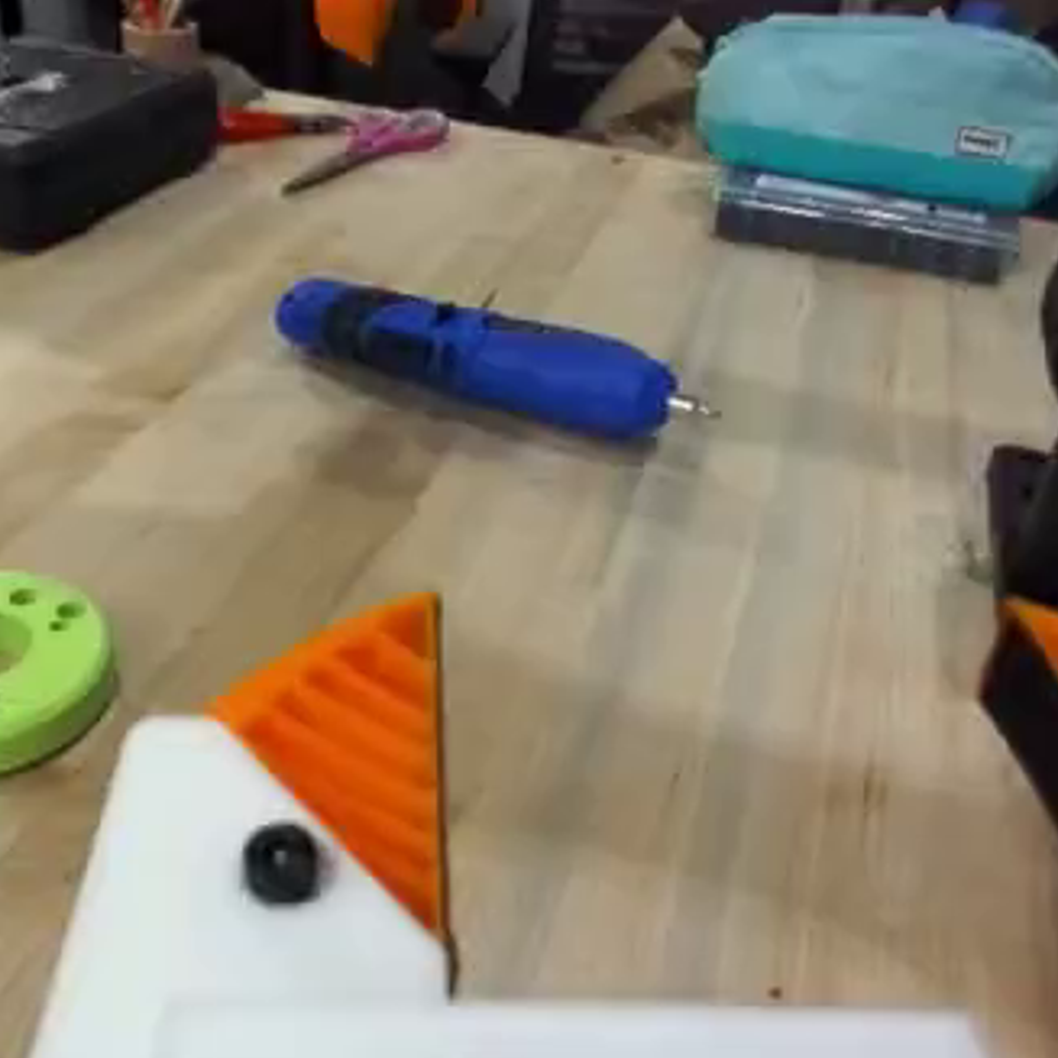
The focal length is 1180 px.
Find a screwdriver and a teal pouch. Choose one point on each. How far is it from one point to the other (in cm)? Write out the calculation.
Screwdriver: pixel (467, 347), depth ≈ 56.2 cm
Teal pouch: pixel (888, 98), depth ≈ 74.0 cm
Gap in the image plane ≈ 33.1 cm
Depth gap = 74.0 − 56.2 = 17.8 cm
Distance = √(gap in the image plane² + depth gap²) = √(33.1² + 17.8²) = 37.6 cm
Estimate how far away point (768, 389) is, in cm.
62.3
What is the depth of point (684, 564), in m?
0.492
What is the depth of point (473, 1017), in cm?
10.7
